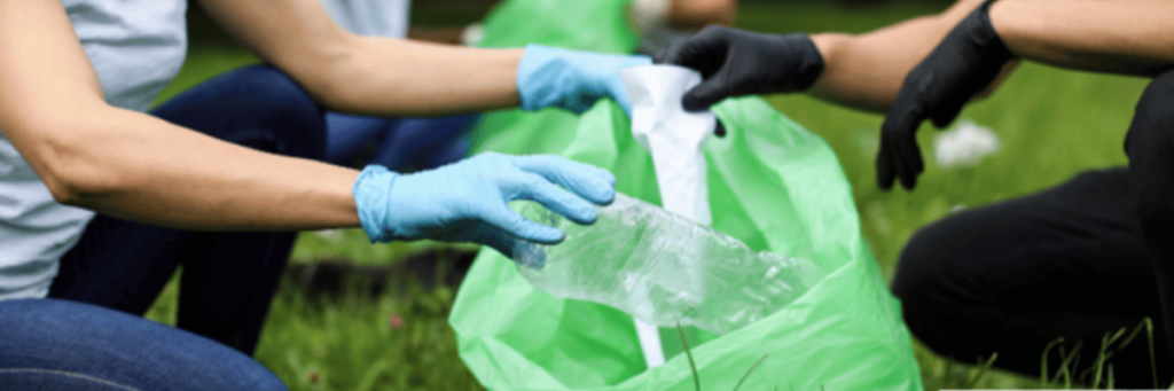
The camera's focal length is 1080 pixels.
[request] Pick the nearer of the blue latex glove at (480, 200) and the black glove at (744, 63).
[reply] The blue latex glove
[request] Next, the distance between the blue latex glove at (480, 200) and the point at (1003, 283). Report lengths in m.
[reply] 0.570 metres
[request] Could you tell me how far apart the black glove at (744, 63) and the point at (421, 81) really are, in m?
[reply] 0.295 metres
